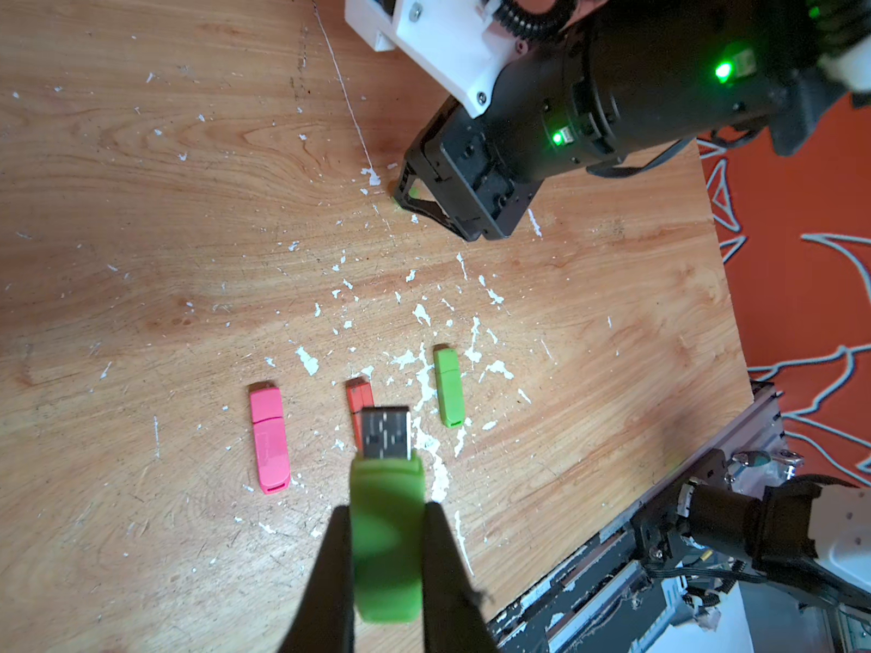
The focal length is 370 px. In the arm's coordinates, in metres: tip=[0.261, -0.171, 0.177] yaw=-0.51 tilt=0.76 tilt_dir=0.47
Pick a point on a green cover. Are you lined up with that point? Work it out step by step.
Green cover: at (387, 481)
Going straight down, the gripper lands at: (391, 522)
Gap right in the image ≈ -0.007 m
Gap up in the image ≈ 0.013 m
Image right, in the arm's axes = (cos(yaw), sin(yaw)) = (cos(-0.51), sin(-0.51)) = (0.873, -0.488)
Image up, in the arm's axes = (-sin(yaw), cos(yaw)) = (0.488, 0.873)
Move = gap right · image right + gap up · image up = -0.007 · (0.873, -0.488) + 0.013 · (0.488, 0.873) = (0.000, 0.015) m
Goal = tip + move = (0.261, -0.171) + (0.000, 0.015) = (0.261, -0.156) m
Length of the move = √(0.000² + 0.015²) = 0.015 m
Lined up (within 0.02 m)? 0.015 < 0.02, so yes
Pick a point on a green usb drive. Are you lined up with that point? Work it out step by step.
Green usb drive: at (448, 375)
Going straight down, the gripper lands at: (391, 522)
Gap right in the image ≈ 0.130 m
Gap up in the image ≈ 0.034 m
Image right, in the arm's axes = (cos(yaw), sin(yaw)) = (cos(-0.51), sin(-0.51)) = (0.873, -0.488)
Image up, in the arm's axes = (-sin(yaw), cos(yaw)) = (0.488, 0.873)
Move = gap right · image right + gap up · image up = 0.130 · (0.873, -0.488) + 0.034 · (0.488, 0.873) = (0.130, -0.034) m
Goal = tip + move = (0.261, -0.171) + (0.130, -0.034) = (0.391, -0.205) m
Length of the move = √(0.130² + (-0.034)²) = 0.134 m
Lined up (within 0.02 m)? 0.134 ≥ 0.02, so no
